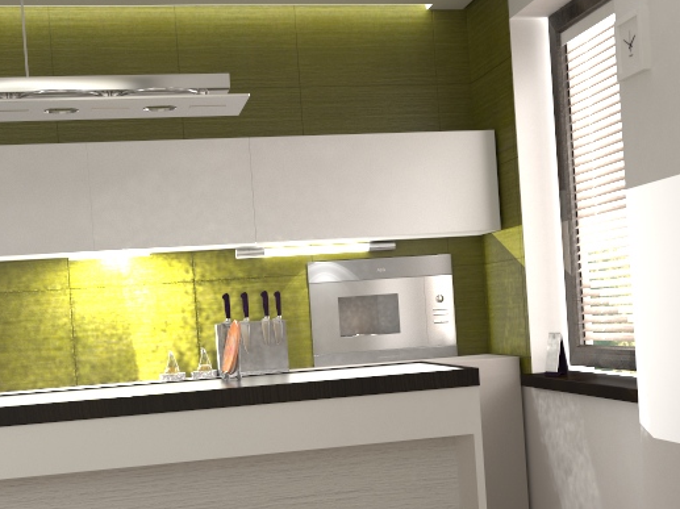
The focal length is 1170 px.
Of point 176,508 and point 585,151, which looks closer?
point 176,508

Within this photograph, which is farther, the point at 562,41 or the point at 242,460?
the point at 562,41

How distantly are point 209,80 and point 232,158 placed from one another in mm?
1211

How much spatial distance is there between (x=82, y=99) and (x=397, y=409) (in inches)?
50.3

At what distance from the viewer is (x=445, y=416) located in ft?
11.2

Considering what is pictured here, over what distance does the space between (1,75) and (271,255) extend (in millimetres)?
1340

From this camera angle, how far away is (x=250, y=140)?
4.85 m

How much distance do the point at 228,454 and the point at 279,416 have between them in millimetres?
179

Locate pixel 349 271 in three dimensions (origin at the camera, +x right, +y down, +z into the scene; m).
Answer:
(0.04, 0.08, 5.22)

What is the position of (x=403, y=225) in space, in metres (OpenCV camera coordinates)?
(0.27, -0.12, 4.95)

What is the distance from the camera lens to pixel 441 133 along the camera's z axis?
16.4 ft

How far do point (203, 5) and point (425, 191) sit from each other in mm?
1263

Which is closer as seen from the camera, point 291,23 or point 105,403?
point 105,403

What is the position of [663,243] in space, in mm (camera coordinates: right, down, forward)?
(933, -31, 3329)

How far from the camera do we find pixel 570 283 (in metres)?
4.74

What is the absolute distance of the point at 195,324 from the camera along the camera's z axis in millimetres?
5094

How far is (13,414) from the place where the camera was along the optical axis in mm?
3180

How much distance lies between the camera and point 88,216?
471 cm

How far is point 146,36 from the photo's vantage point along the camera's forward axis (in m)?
5.13

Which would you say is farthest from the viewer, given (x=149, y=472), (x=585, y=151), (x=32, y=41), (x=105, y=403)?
(x=32, y=41)

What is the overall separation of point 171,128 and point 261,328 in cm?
95

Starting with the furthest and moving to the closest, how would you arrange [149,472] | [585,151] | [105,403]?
[585,151], [149,472], [105,403]

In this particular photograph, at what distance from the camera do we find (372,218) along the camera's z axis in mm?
4926
